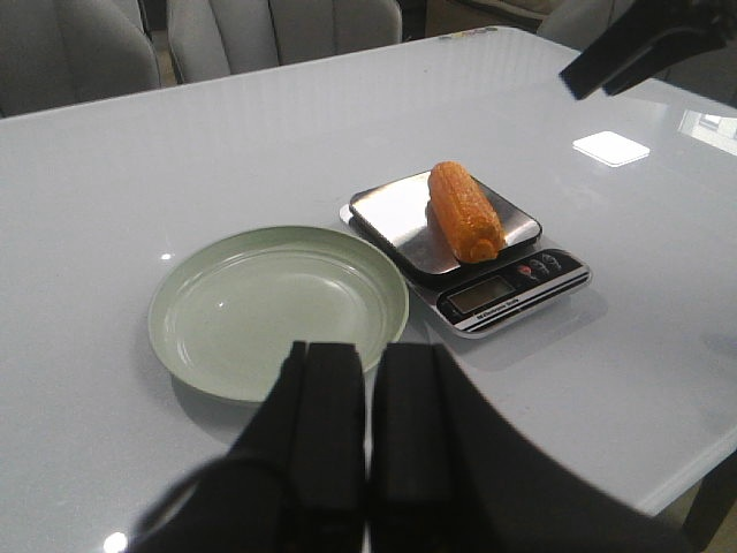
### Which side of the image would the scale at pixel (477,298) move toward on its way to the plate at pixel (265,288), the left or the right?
left

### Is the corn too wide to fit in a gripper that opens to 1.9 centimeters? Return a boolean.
true

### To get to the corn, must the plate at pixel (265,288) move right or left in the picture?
right

